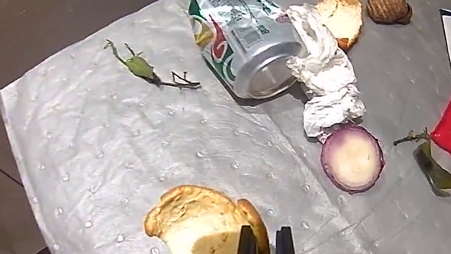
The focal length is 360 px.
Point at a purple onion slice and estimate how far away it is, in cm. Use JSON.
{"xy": [352, 158], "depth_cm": 26.6}
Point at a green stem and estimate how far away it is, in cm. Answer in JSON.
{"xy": [147, 69], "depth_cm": 28.9}
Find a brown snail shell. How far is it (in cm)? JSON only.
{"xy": [389, 7], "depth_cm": 33.2}
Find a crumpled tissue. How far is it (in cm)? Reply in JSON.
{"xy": [328, 83], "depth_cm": 27.0}
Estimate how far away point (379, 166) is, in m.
0.26
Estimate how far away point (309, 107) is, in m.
0.27
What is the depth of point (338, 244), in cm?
25.7
